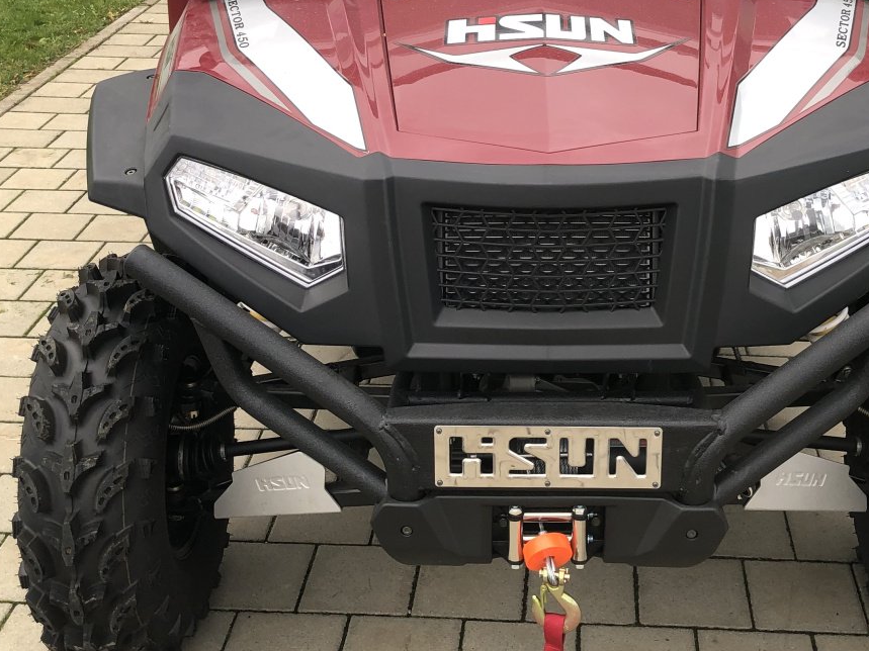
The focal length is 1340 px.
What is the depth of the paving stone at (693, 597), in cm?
296.7
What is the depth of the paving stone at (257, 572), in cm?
302.7
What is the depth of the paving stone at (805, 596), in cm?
296.1
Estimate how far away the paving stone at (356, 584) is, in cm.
300.2
